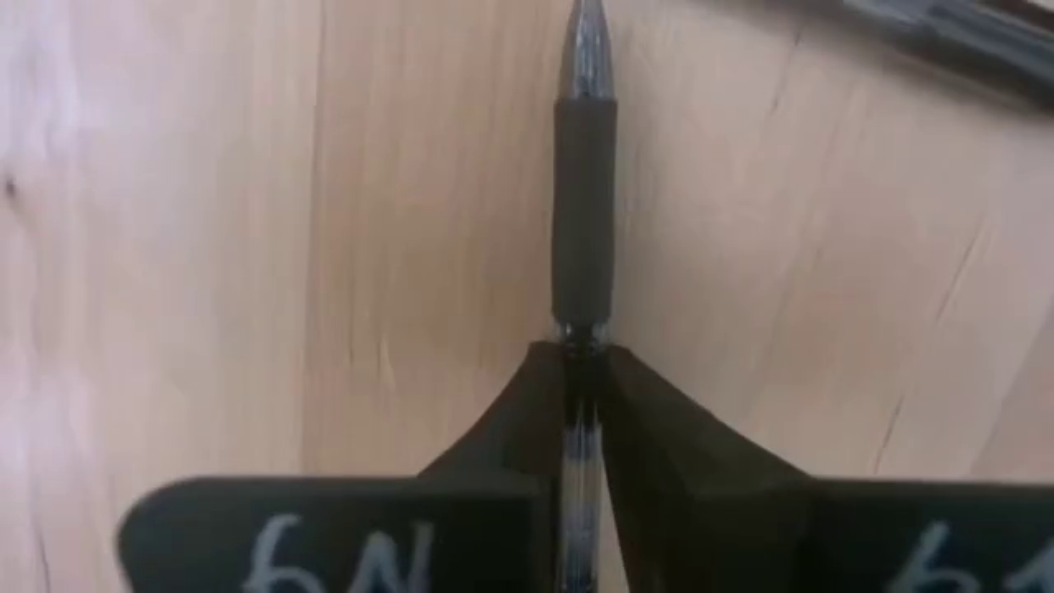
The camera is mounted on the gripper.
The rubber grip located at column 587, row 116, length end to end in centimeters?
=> 3.4 cm.
